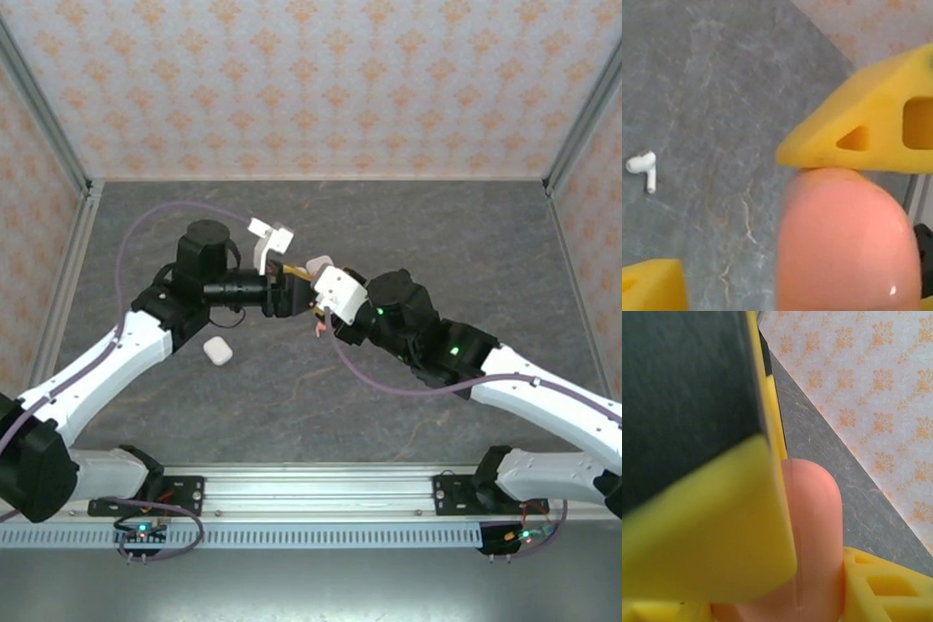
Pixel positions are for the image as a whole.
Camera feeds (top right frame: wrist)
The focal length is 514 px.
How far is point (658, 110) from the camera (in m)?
0.445
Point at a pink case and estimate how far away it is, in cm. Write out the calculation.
Location: (846, 288)
Edges: (776, 287), (920, 287)
Apparent size = 920 - 776 = 144 px
Physical size ≈ 2.1 cm
Depth = focal length * physical size / apparent size = 514 * 2.1 / 144 = 7.5 cm
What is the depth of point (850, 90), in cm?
11.3
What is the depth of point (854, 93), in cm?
10.9
